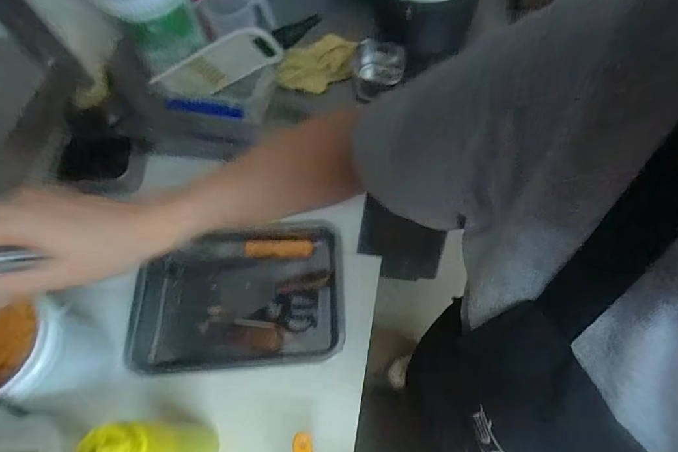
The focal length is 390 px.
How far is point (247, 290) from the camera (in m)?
0.640
